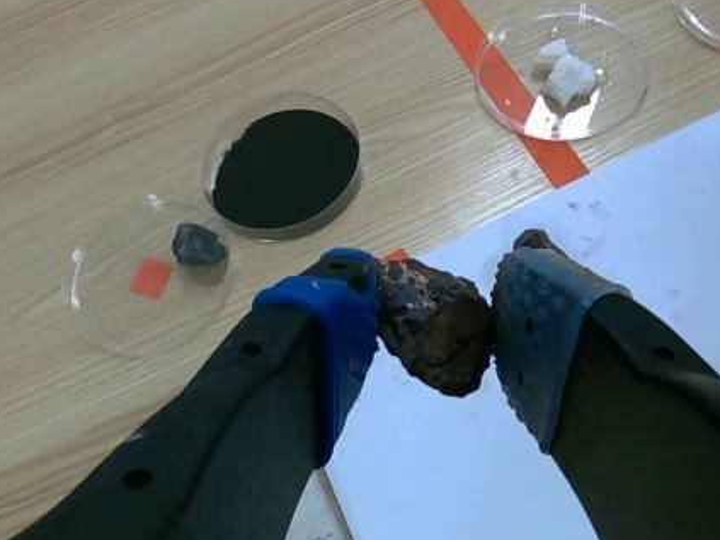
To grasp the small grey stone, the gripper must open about 26 mm.
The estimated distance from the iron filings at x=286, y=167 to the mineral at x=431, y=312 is 246 mm.
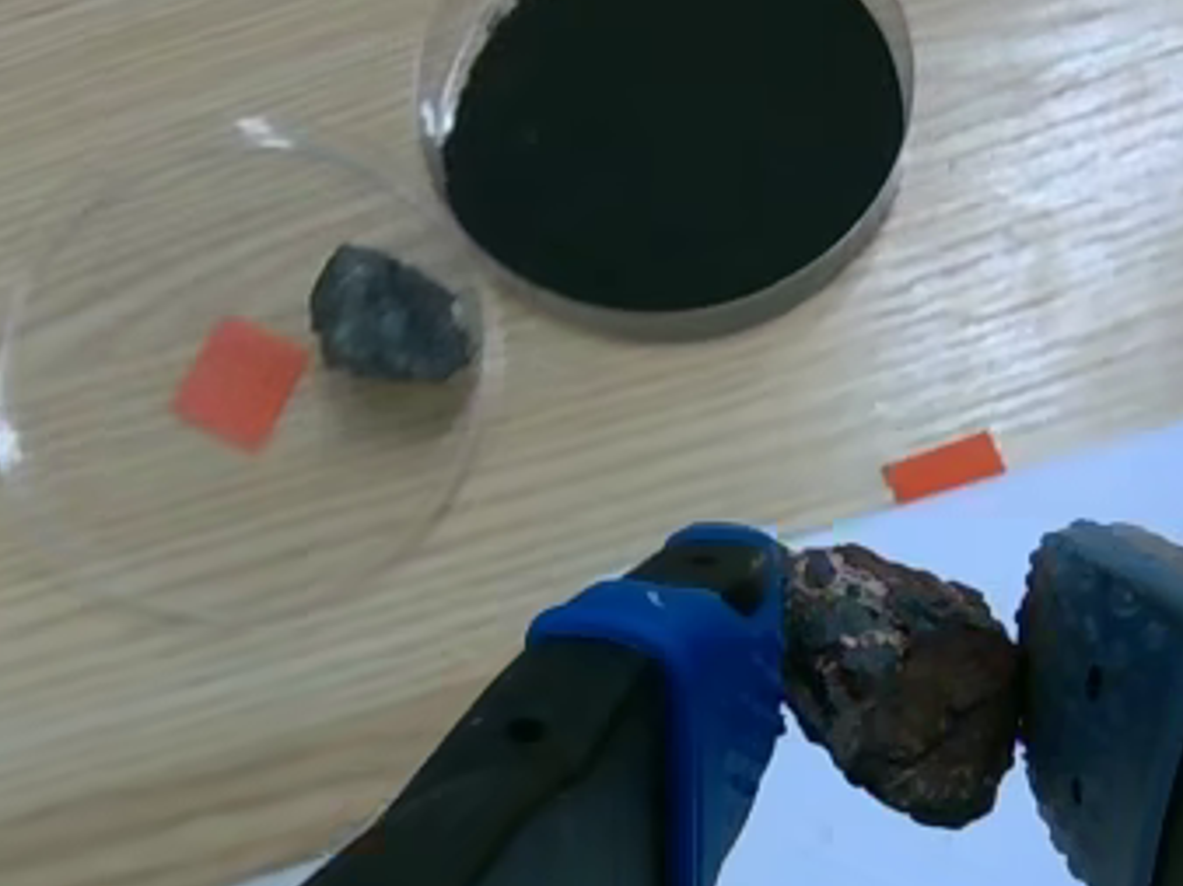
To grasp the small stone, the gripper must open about 21 mm.
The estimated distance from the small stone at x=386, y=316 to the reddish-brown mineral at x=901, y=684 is 131 mm.
